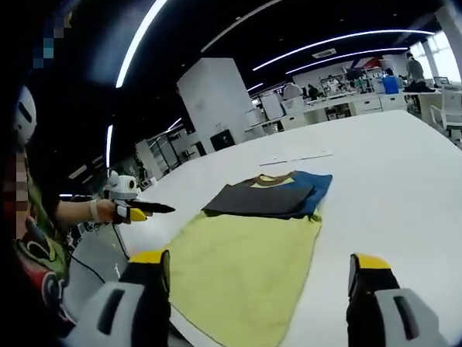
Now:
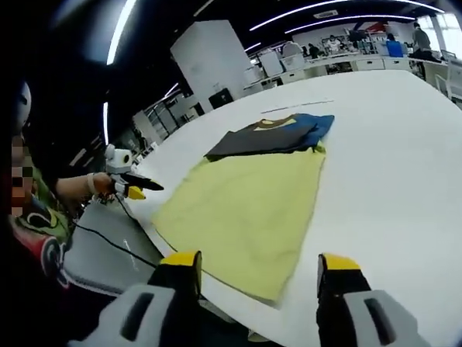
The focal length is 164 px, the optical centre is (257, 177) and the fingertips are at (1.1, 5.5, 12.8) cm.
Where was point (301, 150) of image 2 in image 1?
[298, 217]
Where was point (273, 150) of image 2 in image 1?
[269, 215]
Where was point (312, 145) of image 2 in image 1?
[308, 213]
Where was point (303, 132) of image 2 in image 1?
[300, 197]
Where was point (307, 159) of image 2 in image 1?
[303, 228]
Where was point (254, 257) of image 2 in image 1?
[247, 323]
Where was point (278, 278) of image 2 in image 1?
[269, 345]
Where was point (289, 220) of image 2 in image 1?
[282, 291]
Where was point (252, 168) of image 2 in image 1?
[248, 232]
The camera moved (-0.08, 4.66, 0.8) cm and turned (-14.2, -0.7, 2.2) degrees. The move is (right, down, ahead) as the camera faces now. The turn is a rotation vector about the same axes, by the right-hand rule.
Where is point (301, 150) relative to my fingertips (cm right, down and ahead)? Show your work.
Match in image 1: (298, 217)
Lens distortion: too large to triangulate
Depth ≈ 28.3 cm
Right of the camera ≈ 8.0 cm
Down from the camera ≈ -4.9 cm
Offset = (right, down, depth) - fingertips = (8.0, -4.9, 28.3) - (1.1, 5.5, 12.8) = (6.9, -10.4, 15.5) cm
Is that point where the fingertips would close? no
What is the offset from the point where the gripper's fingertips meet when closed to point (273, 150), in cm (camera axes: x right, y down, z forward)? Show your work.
Match in image 1: (269, 215)
Lens distortion: small
With the camera's turn undone = (269, 215) rotated by (14.2, 0.7, -2.2) degrees = (271, 173)
Shift in y = 173 - 150 = 23 px
Pixels from centre = 173 - 177 = -4 px
Depth = (focal length · move down - pixels from centre · move ahead) / shift = (164 · 4.66 - (-4) · 0.8) / 23 = (764.24 - (-3.2)) / 23 = 767.44 / 23 = 33.4 cm
Right of the camera = (x - centre x) · depth / focal length = (273 - 257) · 33.4 / 164 = 3.3 cm
Down from the camera = (y - centre y) · depth / focal length = (150 - 177) · 33.4 / 164 = -5.5 cm
Offset = (right, down, depth) - fingertips = (3.3, -5.5, 33.4) - (1.1, 5.5, 12.8) = (2.2, -11.0, 20.6) cm
Is that point where the fingertips would close? no
